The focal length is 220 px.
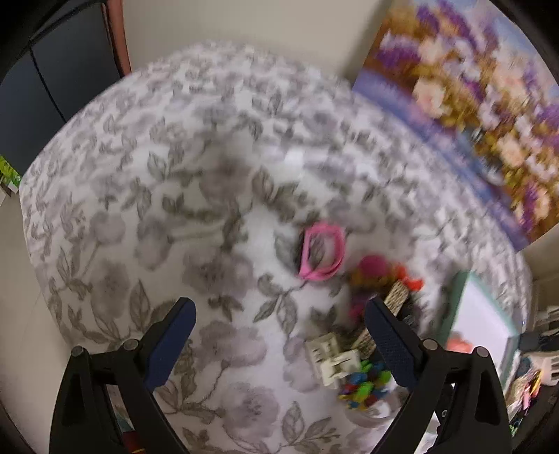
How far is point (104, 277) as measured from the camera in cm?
18.9

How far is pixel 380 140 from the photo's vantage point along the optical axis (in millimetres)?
314

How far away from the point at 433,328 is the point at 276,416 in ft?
0.74

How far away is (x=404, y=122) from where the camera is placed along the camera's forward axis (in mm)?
343

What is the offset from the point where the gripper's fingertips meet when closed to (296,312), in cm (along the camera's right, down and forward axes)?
(1.8, 3.8, 7.7)

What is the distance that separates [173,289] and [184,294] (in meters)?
0.01

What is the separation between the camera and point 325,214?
0.816ft

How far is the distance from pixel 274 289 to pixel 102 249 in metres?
0.22

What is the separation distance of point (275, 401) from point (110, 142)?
0.44m

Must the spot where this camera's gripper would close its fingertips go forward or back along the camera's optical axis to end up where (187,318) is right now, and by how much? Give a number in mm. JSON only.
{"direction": "back", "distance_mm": 34}

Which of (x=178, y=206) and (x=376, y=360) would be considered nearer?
(x=376, y=360)

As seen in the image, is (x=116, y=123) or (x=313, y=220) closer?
(x=313, y=220)

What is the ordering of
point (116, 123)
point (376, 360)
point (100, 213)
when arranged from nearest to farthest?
point (376, 360), point (100, 213), point (116, 123)

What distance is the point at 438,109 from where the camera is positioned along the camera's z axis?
0.27 m

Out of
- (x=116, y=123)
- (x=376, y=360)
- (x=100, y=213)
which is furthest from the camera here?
(x=116, y=123)

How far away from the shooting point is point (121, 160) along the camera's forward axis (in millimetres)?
243

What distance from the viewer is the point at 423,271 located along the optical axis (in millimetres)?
240

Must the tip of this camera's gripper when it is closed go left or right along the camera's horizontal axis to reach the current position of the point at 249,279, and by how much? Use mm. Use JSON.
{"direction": "left", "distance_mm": 29}

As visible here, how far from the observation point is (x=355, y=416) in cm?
17.1

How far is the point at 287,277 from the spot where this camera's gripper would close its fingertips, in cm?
8.9

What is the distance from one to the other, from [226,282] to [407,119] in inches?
17.80

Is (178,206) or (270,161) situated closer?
(178,206)

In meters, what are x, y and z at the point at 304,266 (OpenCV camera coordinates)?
(0.025, 0.026, 0.207)

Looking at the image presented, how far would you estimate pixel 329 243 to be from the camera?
0.24m

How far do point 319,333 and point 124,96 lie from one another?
1.886ft

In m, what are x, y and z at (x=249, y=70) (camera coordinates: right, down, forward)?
(-0.063, -0.368, 0.353)

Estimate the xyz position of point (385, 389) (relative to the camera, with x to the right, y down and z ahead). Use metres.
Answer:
(0.090, 0.125, 0.131)
